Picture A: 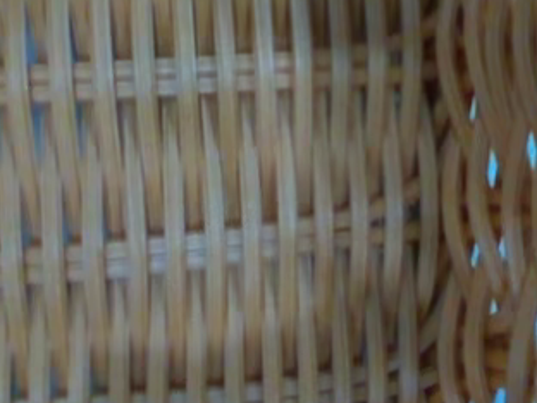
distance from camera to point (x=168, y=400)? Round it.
17 cm

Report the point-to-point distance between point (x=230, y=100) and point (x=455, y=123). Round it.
4 cm

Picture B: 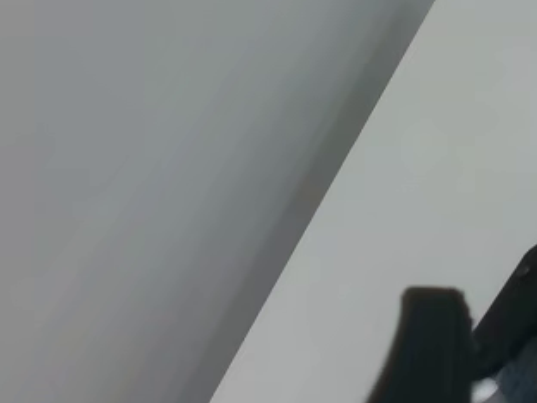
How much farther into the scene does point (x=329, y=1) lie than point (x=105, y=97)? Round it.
21 cm

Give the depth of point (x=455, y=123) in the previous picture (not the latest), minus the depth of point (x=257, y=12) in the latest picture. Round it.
-76 cm

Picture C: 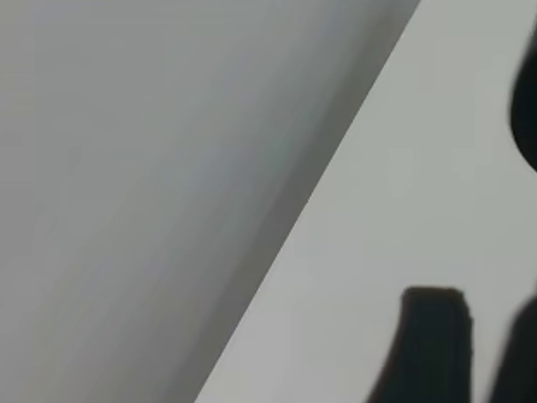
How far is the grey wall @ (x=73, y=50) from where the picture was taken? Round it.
78 cm

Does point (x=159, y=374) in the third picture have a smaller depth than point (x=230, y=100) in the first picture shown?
no

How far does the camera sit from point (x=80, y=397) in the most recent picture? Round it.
84 cm

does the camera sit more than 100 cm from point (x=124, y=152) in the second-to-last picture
no

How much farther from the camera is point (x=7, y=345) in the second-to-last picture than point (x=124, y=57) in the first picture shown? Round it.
61 cm

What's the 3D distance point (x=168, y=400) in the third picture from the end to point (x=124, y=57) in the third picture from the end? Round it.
5 cm

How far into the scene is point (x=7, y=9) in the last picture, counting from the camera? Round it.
73 cm

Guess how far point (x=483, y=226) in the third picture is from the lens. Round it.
75 cm

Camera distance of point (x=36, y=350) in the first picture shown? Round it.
17 cm

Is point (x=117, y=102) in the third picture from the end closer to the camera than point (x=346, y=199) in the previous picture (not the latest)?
yes

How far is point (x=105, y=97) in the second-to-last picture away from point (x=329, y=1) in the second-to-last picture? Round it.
30 cm

